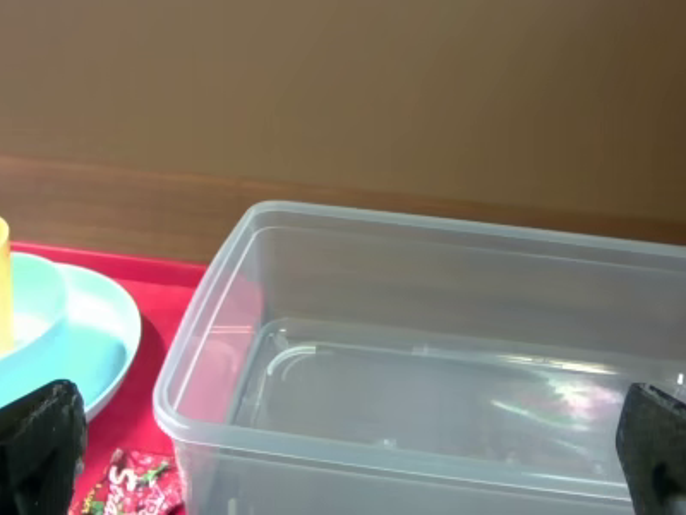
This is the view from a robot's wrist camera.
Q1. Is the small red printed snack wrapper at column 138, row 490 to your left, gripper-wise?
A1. Yep.

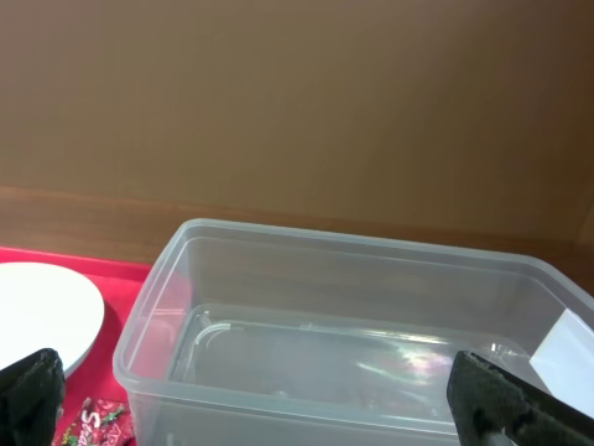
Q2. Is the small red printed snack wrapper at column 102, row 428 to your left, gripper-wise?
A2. Yep.

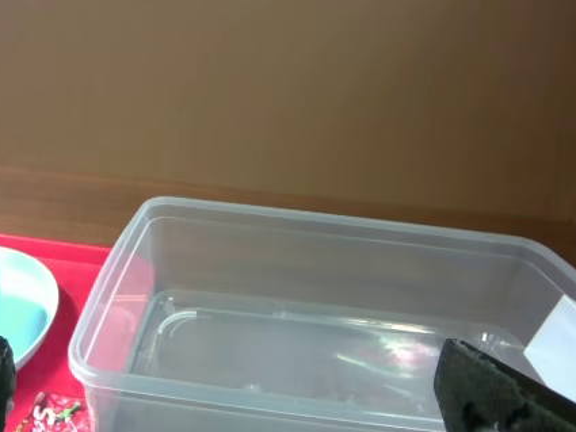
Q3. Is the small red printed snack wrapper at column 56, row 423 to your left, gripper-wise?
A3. Yep.

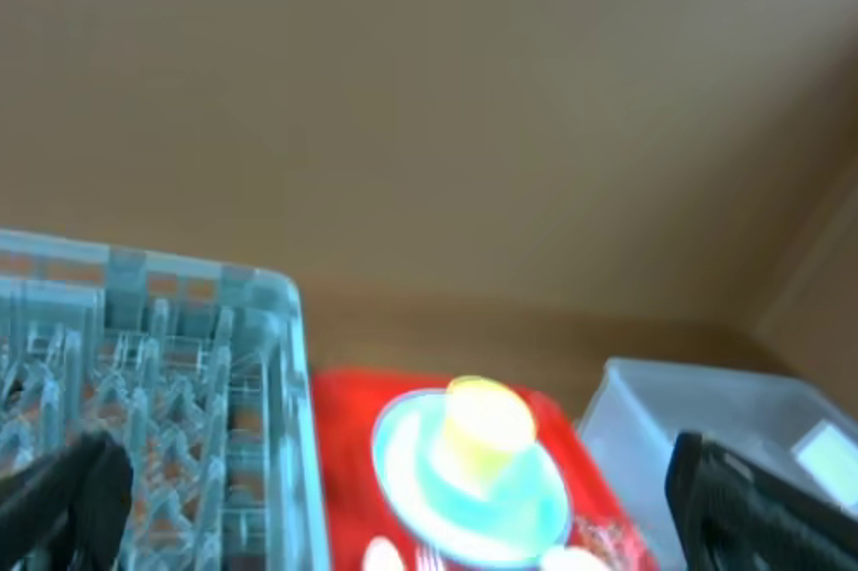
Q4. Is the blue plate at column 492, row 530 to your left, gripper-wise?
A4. Nope.

